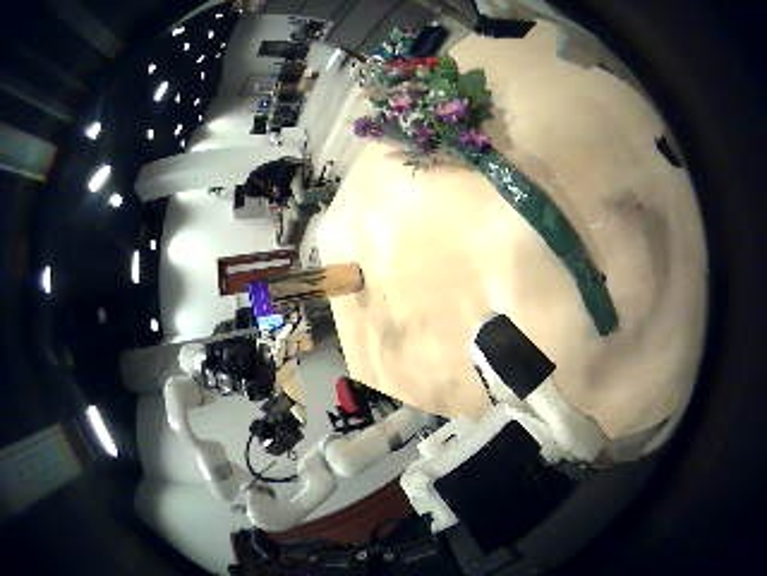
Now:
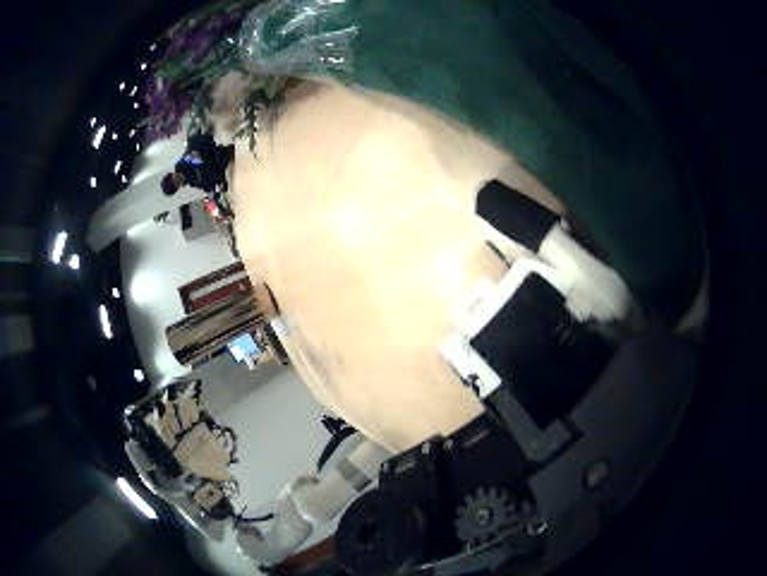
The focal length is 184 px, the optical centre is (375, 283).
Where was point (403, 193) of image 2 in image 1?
[502, 224]
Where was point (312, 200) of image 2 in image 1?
[454, 216]
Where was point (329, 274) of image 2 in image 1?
[450, 252]
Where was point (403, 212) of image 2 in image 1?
[500, 230]
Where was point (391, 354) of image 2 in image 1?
[478, 292]
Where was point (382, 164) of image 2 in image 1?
[496, 213]
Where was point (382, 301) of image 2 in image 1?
[482, 263]
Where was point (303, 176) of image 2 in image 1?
[450, 203]
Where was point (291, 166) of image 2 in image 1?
[440, 195]
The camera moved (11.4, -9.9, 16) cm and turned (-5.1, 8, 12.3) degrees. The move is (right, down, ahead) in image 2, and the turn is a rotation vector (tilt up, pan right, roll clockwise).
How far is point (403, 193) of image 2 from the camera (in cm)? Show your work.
In image 1: (502, 224)
Lens distortion: too large to triangulate
Depth by eye ≈ 8.0 cm
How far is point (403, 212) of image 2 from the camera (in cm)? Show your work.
In image 1: (500, 230)
Lens distortion: too large to triangulate
Depth by eye ≈ 8.4 cm
